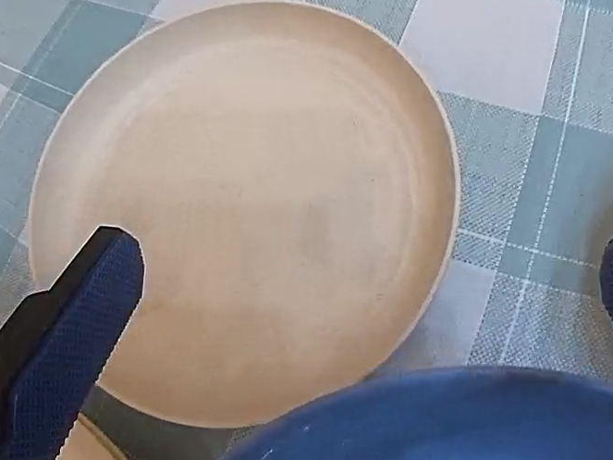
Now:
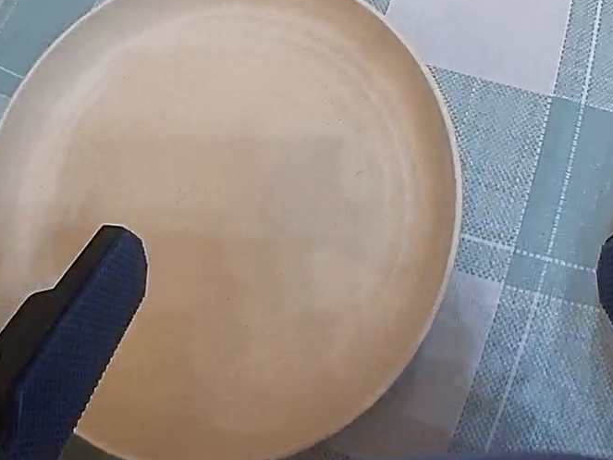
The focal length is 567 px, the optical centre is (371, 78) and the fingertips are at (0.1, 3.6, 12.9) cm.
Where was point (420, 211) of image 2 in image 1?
[423, 210]
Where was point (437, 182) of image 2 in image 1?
[439, 187]
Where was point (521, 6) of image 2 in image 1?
[515, 40]
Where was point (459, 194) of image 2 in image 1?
[457, 197]
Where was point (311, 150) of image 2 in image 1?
[330, 159]
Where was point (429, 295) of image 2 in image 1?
[427, 281]
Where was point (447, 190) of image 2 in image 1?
[447, 193]
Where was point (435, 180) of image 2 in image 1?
[436, 185]
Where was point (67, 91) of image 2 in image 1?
[113, 107]
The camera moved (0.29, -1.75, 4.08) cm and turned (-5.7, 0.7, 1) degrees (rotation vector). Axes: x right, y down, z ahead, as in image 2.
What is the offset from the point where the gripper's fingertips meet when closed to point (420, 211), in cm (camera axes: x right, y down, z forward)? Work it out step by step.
Same point in image 1: (423, 210)
Lens distortion: small
Without the rotation = (423, 210) rotated by (5.7, -0.7, -1) degrees = (417, 151)
Shift in y = 151 - 211 = -60 px
Pixels from centre = 151 - 78 = 73 px
Depth = (focal length · move down - pixels from centre · move ahead) / shift = (567 · (-1.75) - 73 · 4.08) / (-60) = (-992.25 - 297.84) / (-60) = -1290.09 / (-60) = 21.5 cm
Right of the camera = (x - centre x) · depth / focal length = (420 - 371) · 21.5 / 567 = 1.9 cm
Down from the camera = (y - centre y) · depth / focal length = (211 - 78) · 21.5 / 567 = 5.0 cm
Offset = (right, down, depth) - fingertips = (1.9, 5.0, 21.5) - (0.1, 3.6, 12.9) = (1.8, 1.4, 8.6) cm
Between the fingers? no
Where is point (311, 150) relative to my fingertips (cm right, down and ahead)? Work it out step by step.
Same point in image 1: (330, 159)
Lens distortion: small
Without the rotation = (330, 159) rotated by (5.7, -0.7, -1) degrees = (324, 103)
Shift in y = 103 - 150 = -47 px
Pixels from centre = 103 - 78 = 25 px
Depth = (focal length · move down - pixels from centre · move ahead) / shift = (567 · (-1.75) - 25 · 4.08) / (-47) = (-992.25 - 102) / (-47) = -1094.25 / (-47) = 23.3 cm
Right of the camera = (x - centre x) · depth / focal length = (311 - 371) · 23.3 / 567 = -2.5 cm
Down from the camera = (y - centre y) · depth / focal length = (150 - 78) · 23.3 / 567 = 3.0 cm
Offset = (right, down, depth) - fingertips = (-2.5, 3.0, 23.3) - (0.1, 3.6, 12.9) = (-2.6, -0.6, 10.4) cm
Between the fingers? no
